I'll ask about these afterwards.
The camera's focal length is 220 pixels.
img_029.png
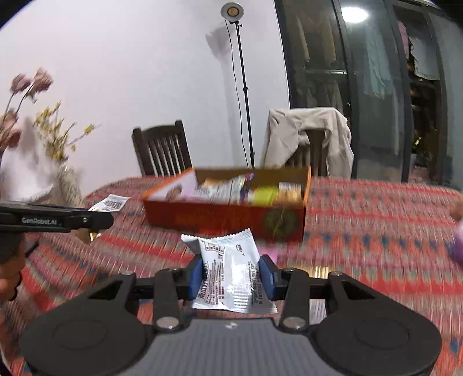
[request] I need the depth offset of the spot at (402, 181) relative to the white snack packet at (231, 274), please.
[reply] roughly 1440 mm
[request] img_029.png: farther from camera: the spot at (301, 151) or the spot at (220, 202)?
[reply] the spot at (301, 151)
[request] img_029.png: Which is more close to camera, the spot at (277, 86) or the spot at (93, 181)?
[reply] the spot at (93, 181)
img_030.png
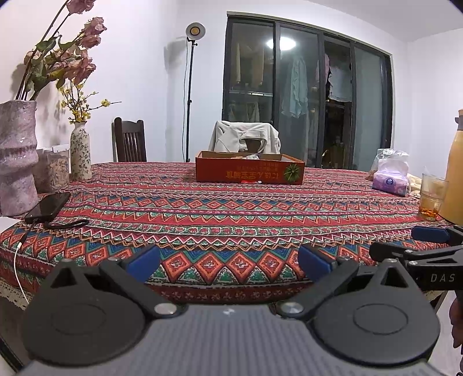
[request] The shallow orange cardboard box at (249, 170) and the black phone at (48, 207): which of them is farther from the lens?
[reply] the shallow orange cardboard box
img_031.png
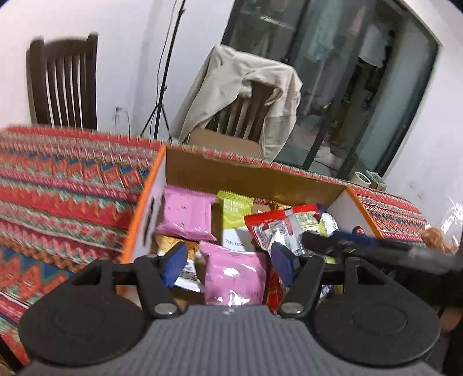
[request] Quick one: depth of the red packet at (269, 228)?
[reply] roughly 236 mm
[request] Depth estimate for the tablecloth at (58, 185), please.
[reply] roughly 249 mm
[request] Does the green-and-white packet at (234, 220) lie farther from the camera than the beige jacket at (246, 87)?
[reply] nope
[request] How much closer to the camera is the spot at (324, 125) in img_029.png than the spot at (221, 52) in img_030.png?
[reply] 844 mm
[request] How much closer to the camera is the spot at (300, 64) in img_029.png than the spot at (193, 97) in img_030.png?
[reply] 455 mm
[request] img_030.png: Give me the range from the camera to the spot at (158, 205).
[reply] roughly 403 mm
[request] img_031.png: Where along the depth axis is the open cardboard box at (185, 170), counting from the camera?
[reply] roughly 307 mm
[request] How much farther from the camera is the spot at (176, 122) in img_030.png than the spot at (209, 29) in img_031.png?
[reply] 851 mm
